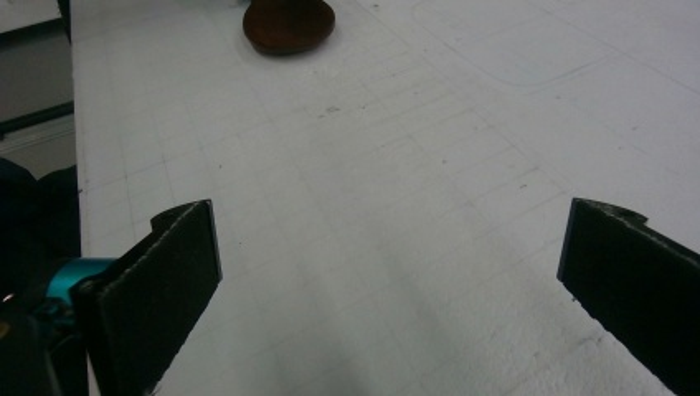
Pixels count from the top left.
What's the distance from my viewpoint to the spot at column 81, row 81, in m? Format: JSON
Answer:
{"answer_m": 0.283}
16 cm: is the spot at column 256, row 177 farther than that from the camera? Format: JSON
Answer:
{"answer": true}
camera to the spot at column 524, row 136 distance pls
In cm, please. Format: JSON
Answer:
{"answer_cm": 21.8}
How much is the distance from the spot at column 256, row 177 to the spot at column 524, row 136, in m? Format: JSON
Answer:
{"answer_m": 0.163}
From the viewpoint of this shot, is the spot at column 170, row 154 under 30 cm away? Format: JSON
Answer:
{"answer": true}
